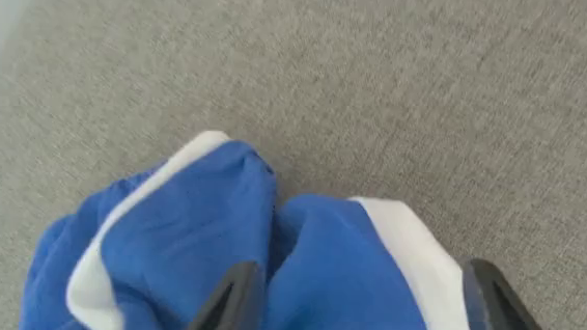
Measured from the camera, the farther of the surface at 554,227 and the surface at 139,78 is the surface at 139,78.
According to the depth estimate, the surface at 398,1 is 0.197 metres from the camera.
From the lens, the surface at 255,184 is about 0.167 metres away.
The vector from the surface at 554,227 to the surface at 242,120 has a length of 0.127 metres.
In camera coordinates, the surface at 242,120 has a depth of 0.215 metres.
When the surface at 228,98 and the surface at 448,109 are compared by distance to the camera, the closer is the surface at 448,109.
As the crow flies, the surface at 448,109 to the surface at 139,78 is 0.138 metres.
